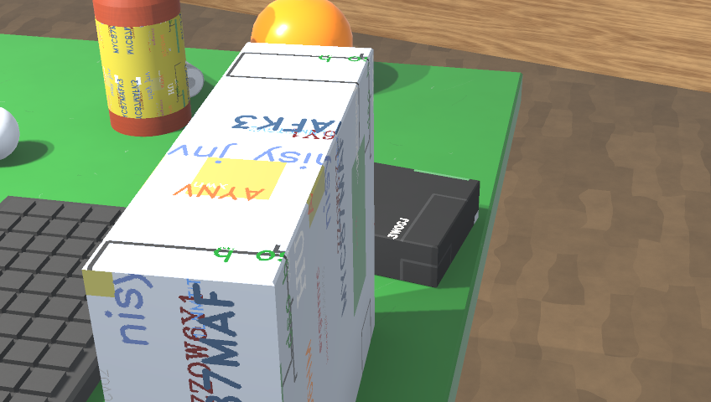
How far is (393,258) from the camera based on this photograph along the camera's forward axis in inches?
22.53

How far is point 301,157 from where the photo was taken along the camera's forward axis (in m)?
0.367

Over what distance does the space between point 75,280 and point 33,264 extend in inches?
1.31

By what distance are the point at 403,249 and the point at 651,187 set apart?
200.2 cm

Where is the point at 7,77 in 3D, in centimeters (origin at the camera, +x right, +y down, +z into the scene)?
(-29.5, -10.5, 85.2)

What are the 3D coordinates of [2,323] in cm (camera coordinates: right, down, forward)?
(-18.2, 6.3, 51.9)

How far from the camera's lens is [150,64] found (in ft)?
2.369

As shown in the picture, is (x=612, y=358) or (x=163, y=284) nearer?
(x=163, y=284)

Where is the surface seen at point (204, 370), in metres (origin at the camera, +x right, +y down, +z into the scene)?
(-0.048, 0.054, 0.317)

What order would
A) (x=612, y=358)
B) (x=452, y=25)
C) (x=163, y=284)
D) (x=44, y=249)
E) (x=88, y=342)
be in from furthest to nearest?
1. (x=452, y=25)
2. (x=612, y=358)
3. (x=44, y=249)
4. (x=88, y=342)
5. (x=163, y=284)

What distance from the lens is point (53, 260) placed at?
0.570 m

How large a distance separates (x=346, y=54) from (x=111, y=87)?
0.332 metres

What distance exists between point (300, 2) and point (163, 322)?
50.9cm

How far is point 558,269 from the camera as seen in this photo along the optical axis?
7.009 ft

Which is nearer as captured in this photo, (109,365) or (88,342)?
(109,365)

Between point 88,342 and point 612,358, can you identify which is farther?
point 612,358

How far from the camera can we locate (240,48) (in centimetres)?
329.7

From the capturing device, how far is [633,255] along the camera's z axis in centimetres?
217.8

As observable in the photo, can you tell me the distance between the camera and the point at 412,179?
0.626 meters

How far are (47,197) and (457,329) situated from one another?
0.985 ft

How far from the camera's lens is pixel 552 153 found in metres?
2.606

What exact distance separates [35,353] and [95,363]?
3.0cm

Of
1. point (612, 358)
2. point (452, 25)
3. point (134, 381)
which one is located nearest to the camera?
point (134, 381)
